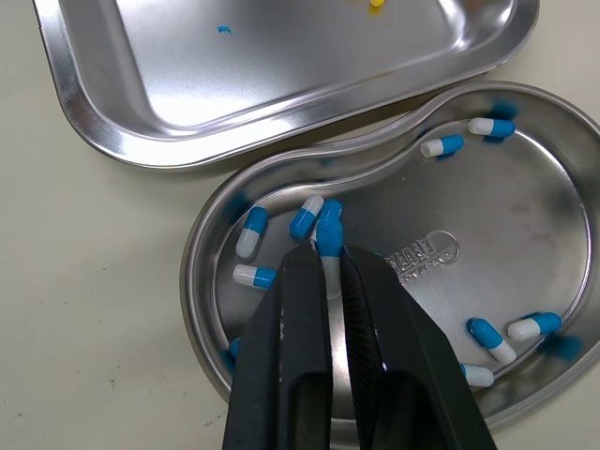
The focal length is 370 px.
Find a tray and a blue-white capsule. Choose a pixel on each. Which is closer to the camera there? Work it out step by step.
Tray: pixel (175, 83), depth ≈ 17.0 cm
Blue-white capsule: pixel (540, 323), depth ≈ 14.1 cm
Depths: 14.1 < 17.0
Closer: blue-white capsule
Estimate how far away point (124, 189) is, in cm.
15.6
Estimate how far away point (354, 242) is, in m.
0.15
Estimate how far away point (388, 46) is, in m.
0.18
